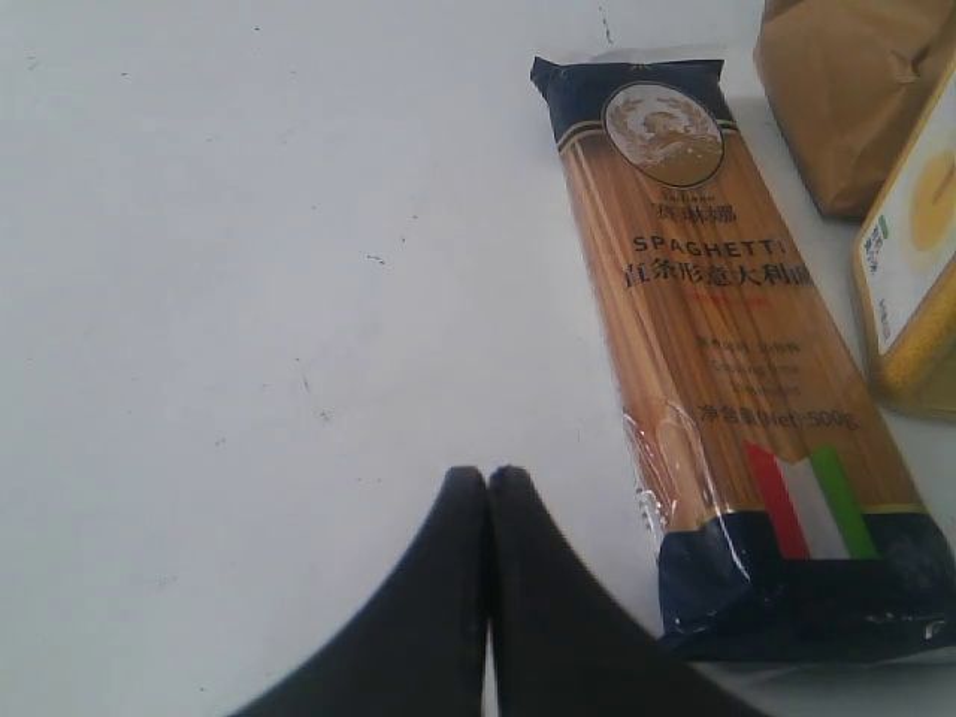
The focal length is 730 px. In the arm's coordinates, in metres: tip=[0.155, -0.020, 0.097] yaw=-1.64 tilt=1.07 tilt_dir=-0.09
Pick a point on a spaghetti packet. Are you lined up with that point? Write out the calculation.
Spaghetti packet: at (804, 553)
Going straight down, the gripper lands at: (465, 706)
Offset right in the image ≈ 0.070 m
Offset up in the image ≈ 0.013 m
Image right, in the arm's axes = (cos(yaw), sin(yaw)) = (cos(-1.64), sin(-1.64)) = (-0.069, -0.998)
Image up, in the arm's axes = (-sin(yaw), cos(yaw)) = (0.998, -0.069)
Move = offset right × image right + offset up × image up = 0.070 × (-0.069, -0.998) + 0.013 × (0.998, -0.069) = (0.008, -0.071) m
Target = tip + move = (0.155, -0.020) + (0.008, -0.071) = (0.163, -0.091) m
Distance to move = √(0.008² + (-0.071)²) = 0.071 m
Lined up (within 0.02 m)? 0.071 ≥ 0.02, so no
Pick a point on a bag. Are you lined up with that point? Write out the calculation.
Bag: at (852, 67)
Going straight down, the gripper lands at: (465, 706)
Offset right in the image ≈ 0.155 m
Offset up in the image ≈ 0.226 m
Image right, in the arm's axes = (cos(yaw), sin(yaw)) = (cos(-1.64), sin(-1.64)) = (-0.069, -0.998)
Image up, in the arm's axes = (-sin(yaw), cos(yaw)) = (0.998, -0.069)
Move = offset right × image right + offset up × image up = 0.155 × (-0.069, -0.998) + 0.226 × (0.998, -0.069) = (0.215, -0.170) m
Target = tip + move = (0.155, -0.020) + (0.215, -0.170) = (0.370, -0.190) m
Distance to move = √(0.215² + (-0.170)²) = 0.274 m
Lined up (within 0.02 m)? 0.274 ≥ 0.02, so no
